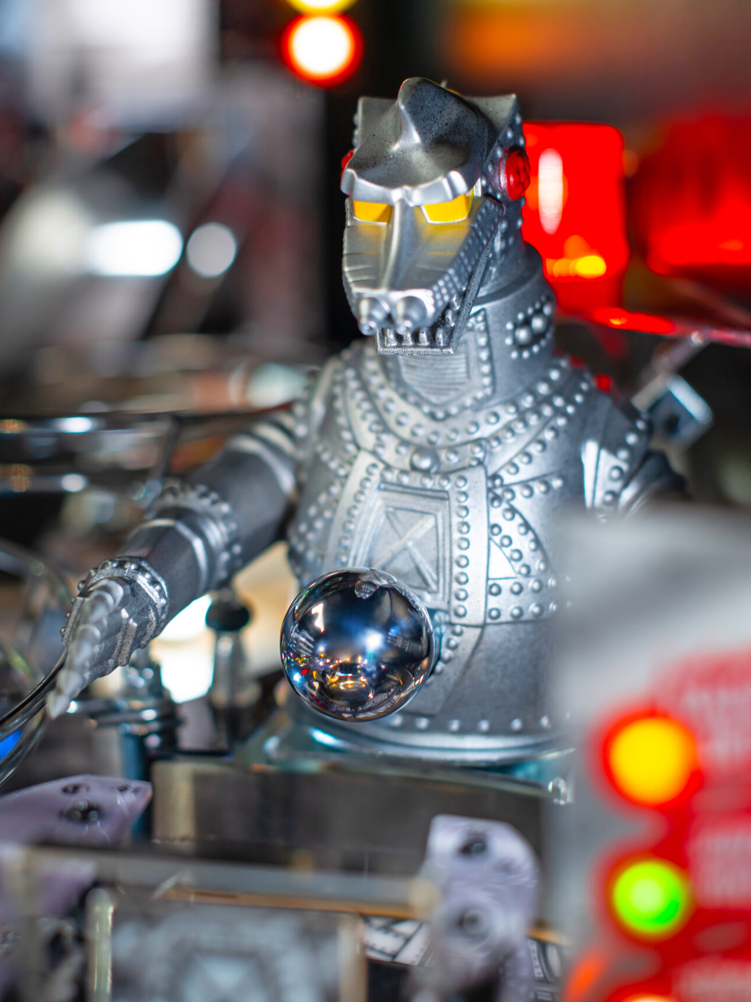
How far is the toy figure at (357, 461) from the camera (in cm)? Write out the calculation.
Endpoints: (514, 98), (55, 715)
True size ≈ 13.9 cm
Apparent size = √((514 − 55)² + (715 − 98)²) = 769 px
Focal length ≈ 2080 px
Distance from the camera = focal length × true size ÷ apparent size = 2080 × 13.9 ÷ 769 = 37.6 cm
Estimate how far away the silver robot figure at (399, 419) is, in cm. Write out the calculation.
Endpoints: (425, 78), (55, 714)
True size ≈ 13.3 cm
Apparent size = √((425 − 55)² + (714 − 78)²) = 736 px
Distance from the camera = focal length × true size ÷ apparent size = 2080 × 13.3 ÷ 736 = 37.6 cm
